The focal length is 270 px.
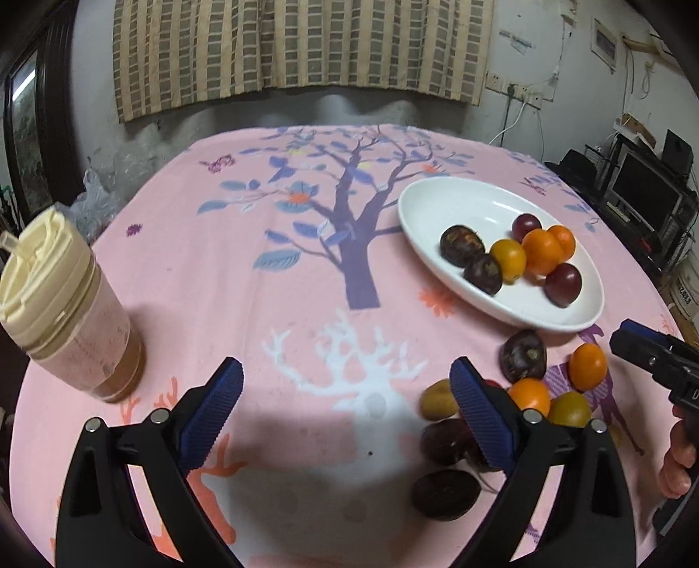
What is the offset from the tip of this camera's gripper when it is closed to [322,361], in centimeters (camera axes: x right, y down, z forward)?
(-1.5, 1.3, 4.1)

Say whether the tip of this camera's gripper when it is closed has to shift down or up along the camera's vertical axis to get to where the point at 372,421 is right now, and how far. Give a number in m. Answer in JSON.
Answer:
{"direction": "down", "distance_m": 0.045}

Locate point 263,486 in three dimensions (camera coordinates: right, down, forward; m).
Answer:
(-0.045, 0.109, 0.112)

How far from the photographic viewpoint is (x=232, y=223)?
26.7 centimetres

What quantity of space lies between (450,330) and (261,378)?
0.455 ft

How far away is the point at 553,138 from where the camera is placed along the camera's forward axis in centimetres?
89.2

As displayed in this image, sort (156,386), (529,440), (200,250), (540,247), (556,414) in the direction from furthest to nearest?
(200,250) → (540,247) → (156,386) → (556,414) → (529,440)

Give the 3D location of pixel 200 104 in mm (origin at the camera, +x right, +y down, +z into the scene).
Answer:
(-562, -706, 745)

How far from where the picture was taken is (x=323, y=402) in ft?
0.50

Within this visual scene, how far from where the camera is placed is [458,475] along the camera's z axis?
0.11 metres

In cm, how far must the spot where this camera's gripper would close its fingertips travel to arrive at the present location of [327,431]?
5.0

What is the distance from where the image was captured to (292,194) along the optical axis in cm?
31.3

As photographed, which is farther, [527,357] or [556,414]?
[527,357]

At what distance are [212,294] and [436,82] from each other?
0.93 metres

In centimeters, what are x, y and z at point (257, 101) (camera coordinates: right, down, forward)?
(-33.2, -69.6, 79.1)

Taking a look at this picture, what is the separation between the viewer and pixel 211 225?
263mm

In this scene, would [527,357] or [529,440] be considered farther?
[527,357]

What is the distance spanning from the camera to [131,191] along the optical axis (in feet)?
2.40

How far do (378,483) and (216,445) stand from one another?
0.10 m

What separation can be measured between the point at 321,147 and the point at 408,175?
0.17 m

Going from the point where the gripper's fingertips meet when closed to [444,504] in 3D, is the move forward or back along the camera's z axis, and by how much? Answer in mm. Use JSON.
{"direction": "back", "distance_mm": 39}

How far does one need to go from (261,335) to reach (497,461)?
0.16m

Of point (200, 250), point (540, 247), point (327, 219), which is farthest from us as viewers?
point (327, 219)

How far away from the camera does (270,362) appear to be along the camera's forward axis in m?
0.17

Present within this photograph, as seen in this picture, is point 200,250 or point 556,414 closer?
point 556,414

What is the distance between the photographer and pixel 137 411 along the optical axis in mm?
129

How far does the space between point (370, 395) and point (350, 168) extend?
325 mm
